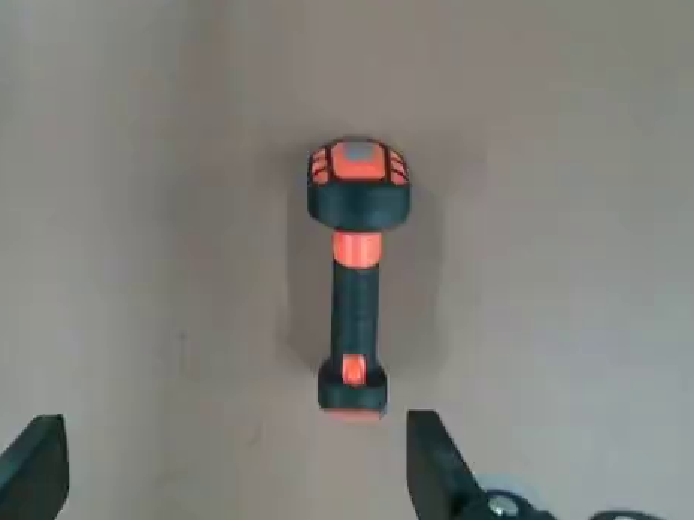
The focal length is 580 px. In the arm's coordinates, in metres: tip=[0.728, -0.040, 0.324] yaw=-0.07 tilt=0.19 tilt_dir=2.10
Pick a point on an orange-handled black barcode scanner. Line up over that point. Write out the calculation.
Orange-handled black barcode scanner: pixel (358, 180)
Where the gripper would land: (307, 298)
Gap right in the image ≈ 0.039 m
Gap up in the image ≈ 0.085 m
Image right, in the arm's axes = (cos(yaw), sin(yaw)) = (cos(-0.07), sin(-0.07)) = (0.998, -0.070)
Image up, in the arm's axes = (-sin(yaw), cos(yaw)) = (0.070, 0.998)
Move = gap right × image right + gap up × image up = 0.039 × (0.998, -0.070) + 0.085 × (0.070, 0.998) = (0.045, 0.082) m
New position = tip + move = (0.728, -0.040) + (0.045, 0.082) = (0.773, 0.042) m
Distance to move = √(0.045² + 0.082²) = 0.094 m
Lined up before the move (within 0.02 m)? 0.094 ≥ 0.02, so no
